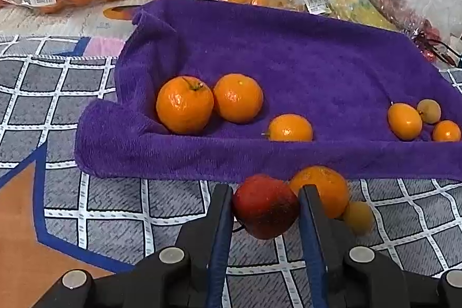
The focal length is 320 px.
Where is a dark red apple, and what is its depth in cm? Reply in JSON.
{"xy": [265, 205], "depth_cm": 11.0}
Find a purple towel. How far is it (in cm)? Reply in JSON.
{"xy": [286, 57], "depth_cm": 35.3}
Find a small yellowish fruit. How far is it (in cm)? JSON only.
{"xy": [358, 218], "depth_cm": 20.7}
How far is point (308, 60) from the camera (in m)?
0.362
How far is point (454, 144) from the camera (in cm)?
26.5
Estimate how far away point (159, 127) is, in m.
0.208
